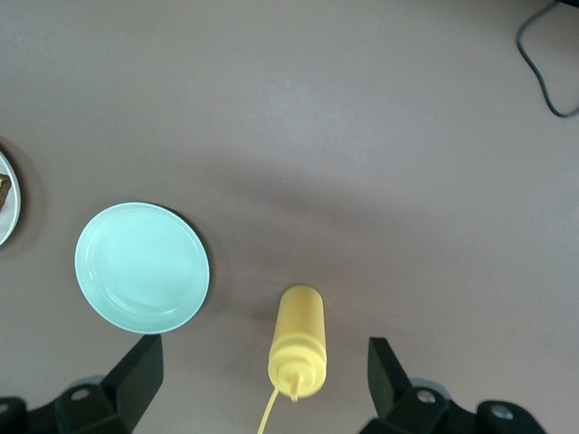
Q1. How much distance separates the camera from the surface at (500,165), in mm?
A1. Approximately 474 millimeters.

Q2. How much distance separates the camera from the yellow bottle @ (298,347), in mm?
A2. Approximately 364 millimeters.

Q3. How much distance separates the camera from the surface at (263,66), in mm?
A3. Approximately 466 millimeters.

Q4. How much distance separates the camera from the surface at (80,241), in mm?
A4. Approximately 500 millimeters.

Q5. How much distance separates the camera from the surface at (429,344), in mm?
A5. Approximately 528 millimeters.

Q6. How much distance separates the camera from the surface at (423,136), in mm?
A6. Approximately 472 millimeters.

